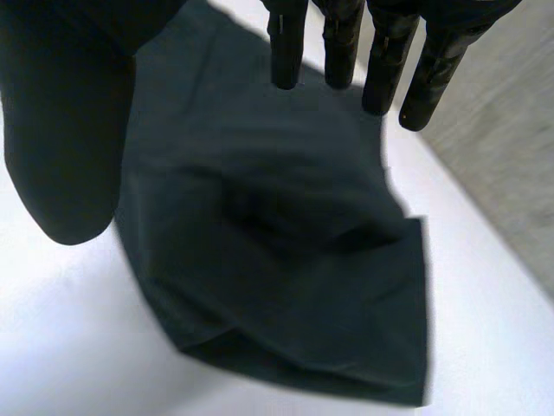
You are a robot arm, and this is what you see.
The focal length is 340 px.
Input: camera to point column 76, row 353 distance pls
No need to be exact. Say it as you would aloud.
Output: Twenty-seven centimetres.
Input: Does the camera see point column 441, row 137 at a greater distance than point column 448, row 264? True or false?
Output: True.
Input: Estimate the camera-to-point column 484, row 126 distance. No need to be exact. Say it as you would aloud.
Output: Fifty-eight centimetres.
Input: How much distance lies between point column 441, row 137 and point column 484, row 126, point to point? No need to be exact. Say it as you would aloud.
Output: Seven centimetres.
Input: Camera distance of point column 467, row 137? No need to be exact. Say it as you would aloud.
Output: Sixty centimetres.
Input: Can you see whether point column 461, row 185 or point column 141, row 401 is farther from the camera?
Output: Point column 461, row 185.
